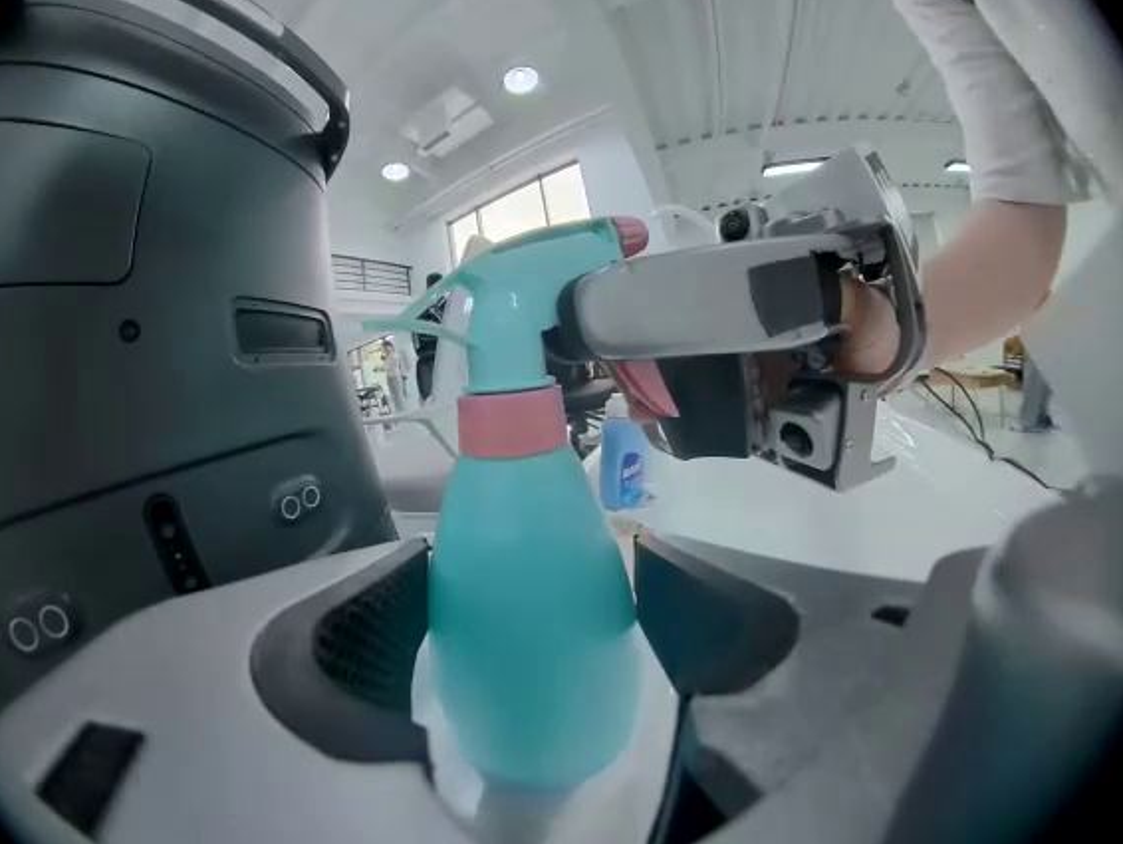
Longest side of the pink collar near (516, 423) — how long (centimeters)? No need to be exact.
about 4 centimeters
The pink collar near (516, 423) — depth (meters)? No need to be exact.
about 0.10 meters
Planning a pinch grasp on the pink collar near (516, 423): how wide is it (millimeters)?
about 21 millimeters
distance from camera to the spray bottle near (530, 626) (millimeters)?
about 83 millimeters
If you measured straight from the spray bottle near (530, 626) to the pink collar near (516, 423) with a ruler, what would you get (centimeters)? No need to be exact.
about 7 centimeters
